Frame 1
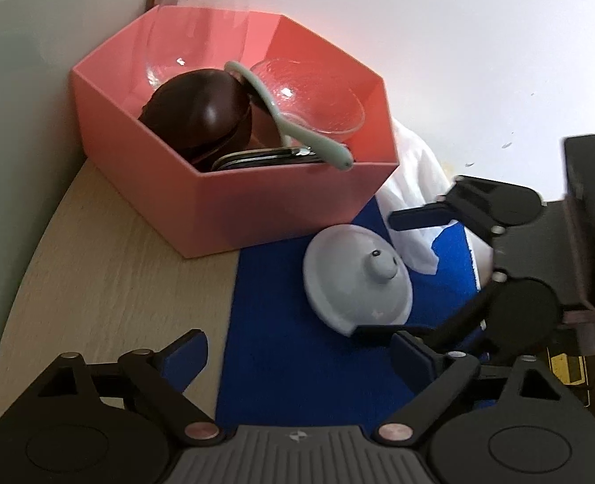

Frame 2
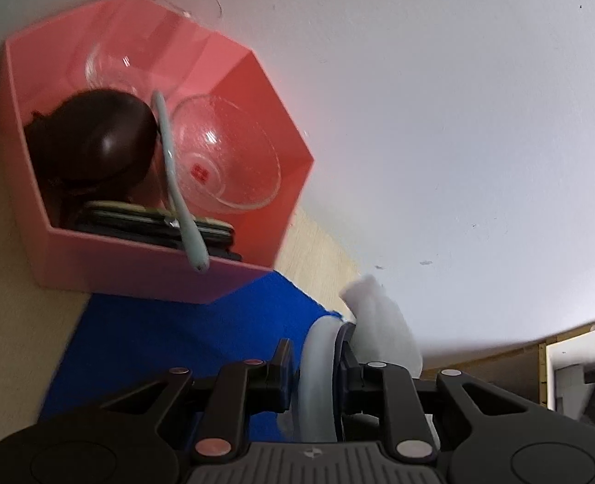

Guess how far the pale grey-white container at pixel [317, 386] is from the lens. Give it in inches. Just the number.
4.4
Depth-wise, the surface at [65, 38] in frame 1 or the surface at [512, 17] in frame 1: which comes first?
surface at [65, 38] in frame 1
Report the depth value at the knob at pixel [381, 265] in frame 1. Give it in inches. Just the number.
8.8
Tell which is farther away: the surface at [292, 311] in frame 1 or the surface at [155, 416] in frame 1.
surface at [292, 311] in frame 1
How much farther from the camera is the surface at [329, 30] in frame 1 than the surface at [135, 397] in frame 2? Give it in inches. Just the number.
7.9
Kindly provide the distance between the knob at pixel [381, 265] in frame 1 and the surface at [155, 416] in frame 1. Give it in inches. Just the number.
7.3
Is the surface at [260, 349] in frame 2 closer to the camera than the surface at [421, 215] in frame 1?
no
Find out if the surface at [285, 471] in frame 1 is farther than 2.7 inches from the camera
no
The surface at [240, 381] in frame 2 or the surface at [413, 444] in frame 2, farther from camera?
surface at [240, 381] in frame 2
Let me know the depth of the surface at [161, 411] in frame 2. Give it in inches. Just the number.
2.8
